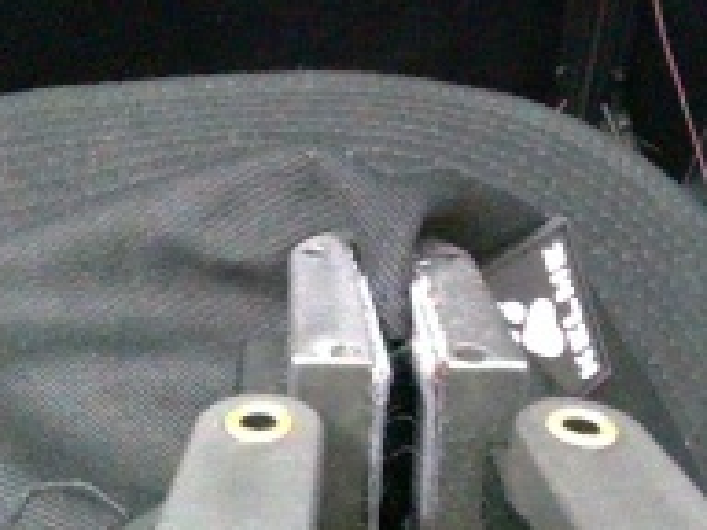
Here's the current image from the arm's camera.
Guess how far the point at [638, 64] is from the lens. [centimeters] 137.2 centimeters
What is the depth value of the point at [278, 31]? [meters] 1.126 meters
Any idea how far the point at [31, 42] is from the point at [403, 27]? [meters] 0.559 meters
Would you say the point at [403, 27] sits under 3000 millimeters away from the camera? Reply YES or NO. YES
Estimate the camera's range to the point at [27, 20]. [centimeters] 93.4 centimeters
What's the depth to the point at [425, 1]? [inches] 48.4 inches
